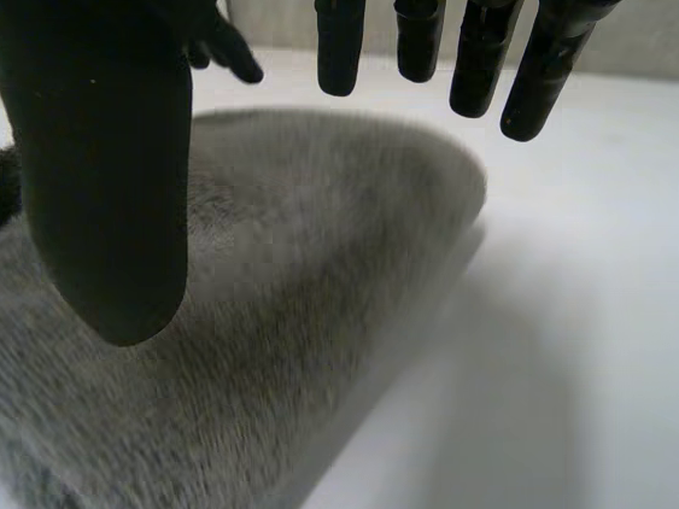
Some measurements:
### Taking 310 millimeters as the threshold, is the point at x=379, y=1 beyond it from the camera?
Options: Yes | No
Yes

### Please tell me the depth of the point at x=253, y=29 as seen from the camera.
Options: 447 millimeters | 856 millimeters
856 millimeters

### distance from camera to the point at x=264, y=46?
Options: 858 millimeters | 436 millimeters | 612 millimeters
858 millimeters

### camera to the point at x=226, y=4 distance pls
Options: 852 millimeters | 1736 millimeters
852 millimeters

